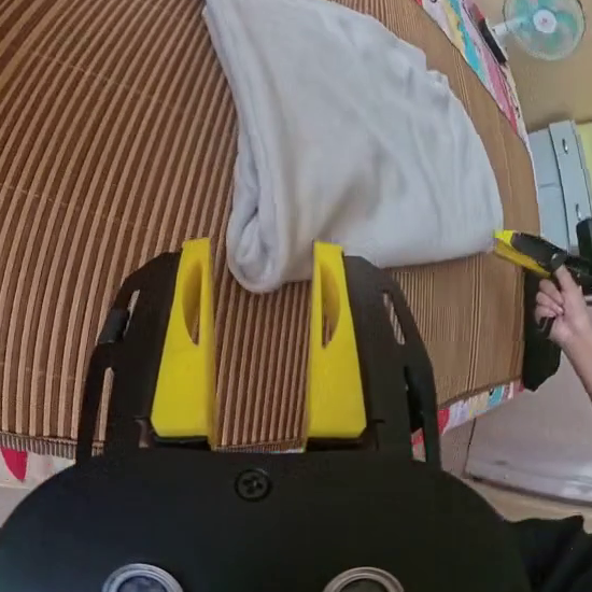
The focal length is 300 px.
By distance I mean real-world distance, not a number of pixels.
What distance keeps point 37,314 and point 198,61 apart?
9.61 inches

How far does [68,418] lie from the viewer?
0.171 metres

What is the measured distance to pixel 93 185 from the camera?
170 millimetres

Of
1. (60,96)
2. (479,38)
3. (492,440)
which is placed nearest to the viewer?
(60,96)

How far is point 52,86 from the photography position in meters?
0.136

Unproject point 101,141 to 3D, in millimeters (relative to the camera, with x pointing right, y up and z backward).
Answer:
(-140, 108, -169)

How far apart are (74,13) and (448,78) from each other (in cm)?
71.1

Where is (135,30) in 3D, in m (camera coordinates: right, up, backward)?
(-0.133, 0.219, -0.165)

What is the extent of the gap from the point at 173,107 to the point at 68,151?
9.2 centimetres

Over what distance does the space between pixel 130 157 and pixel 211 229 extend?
0.275 ft

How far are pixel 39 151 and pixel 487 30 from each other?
1611mm

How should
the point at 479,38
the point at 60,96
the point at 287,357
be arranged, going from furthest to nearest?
the point at 479,38 > the point at 287,357 > the point at 60,96

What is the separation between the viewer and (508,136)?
0.782 metres

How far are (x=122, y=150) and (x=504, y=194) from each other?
2.886 ft

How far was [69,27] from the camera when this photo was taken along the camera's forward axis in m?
0.129

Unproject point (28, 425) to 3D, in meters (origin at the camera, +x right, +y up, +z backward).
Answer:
(-0.181, -0.100, -0.150)

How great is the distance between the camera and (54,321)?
0.164 metres

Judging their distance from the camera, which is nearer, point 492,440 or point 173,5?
point 173,5

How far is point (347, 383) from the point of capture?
7.7cm

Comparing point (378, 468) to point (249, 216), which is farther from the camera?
point (249, 216)

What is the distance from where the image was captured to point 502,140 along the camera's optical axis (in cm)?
72.4

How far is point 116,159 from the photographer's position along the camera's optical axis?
178 mm
